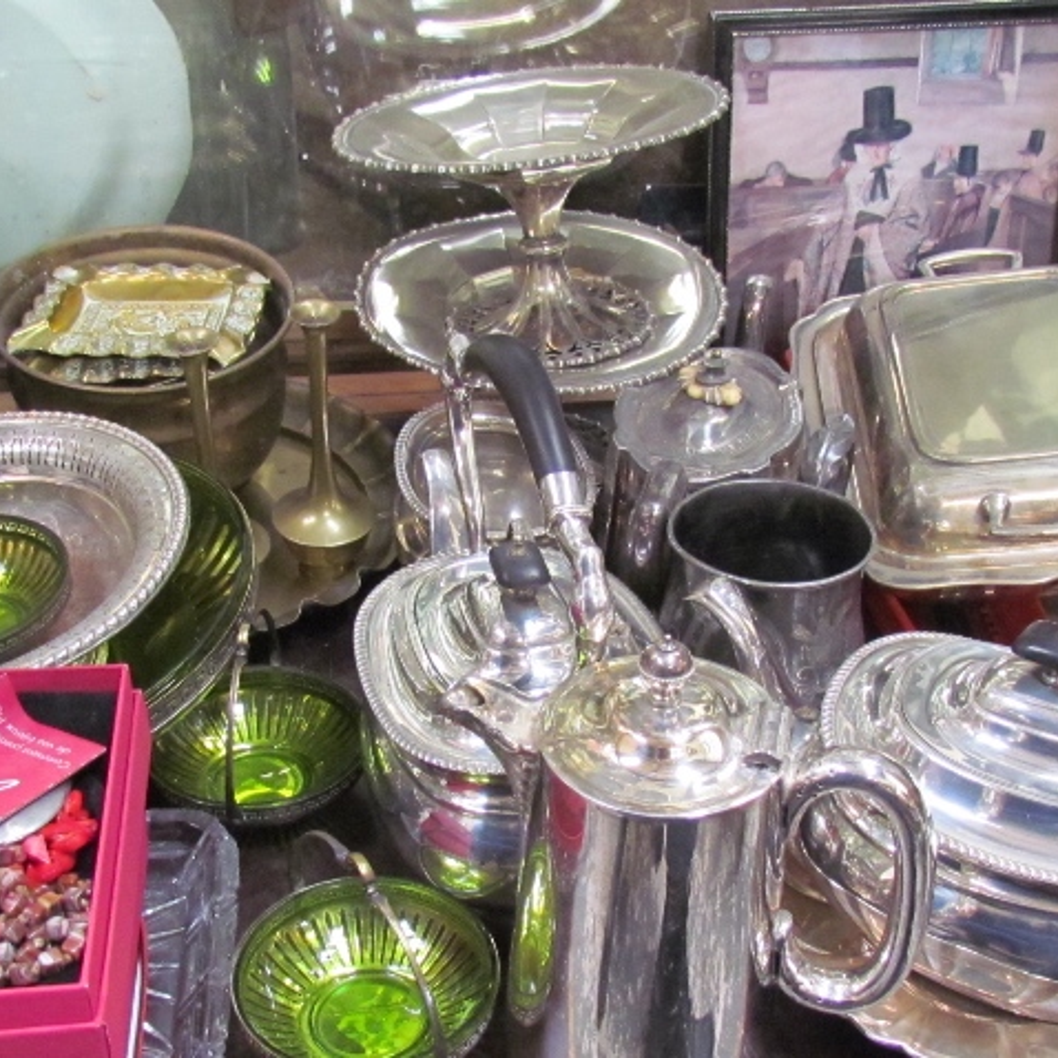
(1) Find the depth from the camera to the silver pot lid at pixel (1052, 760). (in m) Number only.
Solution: 0.681
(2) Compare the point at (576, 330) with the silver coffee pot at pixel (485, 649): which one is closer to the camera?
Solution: silver coffee pot at pixel (485, 649)
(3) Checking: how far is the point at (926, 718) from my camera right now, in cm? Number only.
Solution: 71.0
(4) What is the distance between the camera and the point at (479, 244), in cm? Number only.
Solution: 105.8
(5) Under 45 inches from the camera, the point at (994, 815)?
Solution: yes
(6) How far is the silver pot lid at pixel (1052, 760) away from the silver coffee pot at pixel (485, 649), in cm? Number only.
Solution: 22.0
